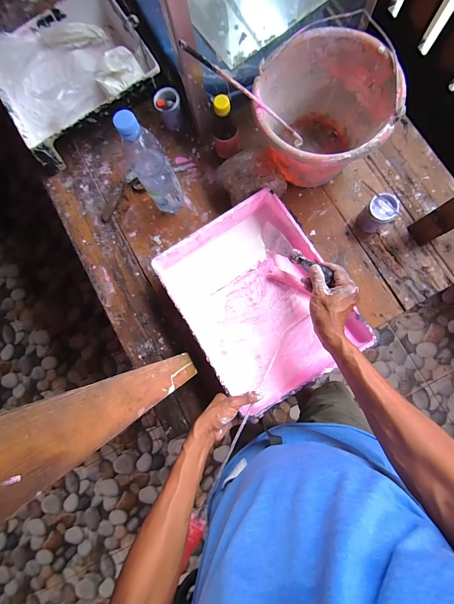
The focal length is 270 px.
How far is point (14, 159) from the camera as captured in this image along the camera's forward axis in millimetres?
1387

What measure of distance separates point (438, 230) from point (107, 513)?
1.69 m

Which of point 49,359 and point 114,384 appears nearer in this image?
point 114,384

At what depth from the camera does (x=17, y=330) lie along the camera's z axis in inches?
57.16

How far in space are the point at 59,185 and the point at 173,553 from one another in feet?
2.52

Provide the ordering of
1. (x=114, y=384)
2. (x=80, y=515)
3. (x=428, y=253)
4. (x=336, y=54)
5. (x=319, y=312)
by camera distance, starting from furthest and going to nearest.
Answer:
(x=80, y=515), (x=428, y=253), (x=336, y=54), (x=319, y=312), (x=114, y=384)

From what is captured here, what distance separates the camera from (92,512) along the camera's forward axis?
51.69 inches

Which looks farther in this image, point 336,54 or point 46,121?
point 46,121

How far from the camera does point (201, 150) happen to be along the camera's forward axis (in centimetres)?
64.7

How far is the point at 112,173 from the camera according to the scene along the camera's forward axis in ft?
2.18

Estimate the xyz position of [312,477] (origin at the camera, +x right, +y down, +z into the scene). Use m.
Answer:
(0.097, 0.198, 0.308)

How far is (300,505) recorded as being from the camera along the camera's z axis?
0.28m

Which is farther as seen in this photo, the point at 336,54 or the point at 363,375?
the point at 336,54

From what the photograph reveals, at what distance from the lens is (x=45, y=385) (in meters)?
1.39

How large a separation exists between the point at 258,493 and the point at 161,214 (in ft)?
1.87

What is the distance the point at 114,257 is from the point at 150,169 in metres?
0.23

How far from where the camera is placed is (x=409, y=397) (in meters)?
1.23

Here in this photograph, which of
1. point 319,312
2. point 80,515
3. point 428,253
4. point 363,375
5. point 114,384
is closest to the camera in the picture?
point 114,384

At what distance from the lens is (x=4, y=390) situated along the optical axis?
57.32 inches

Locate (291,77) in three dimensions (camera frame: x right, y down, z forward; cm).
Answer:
(12.6, -43.4, 52.8)

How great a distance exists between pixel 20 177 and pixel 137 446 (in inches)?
59.11

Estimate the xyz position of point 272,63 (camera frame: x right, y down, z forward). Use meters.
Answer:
(0.079, -0.417, 0.476)

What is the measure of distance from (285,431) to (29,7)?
4.097ft
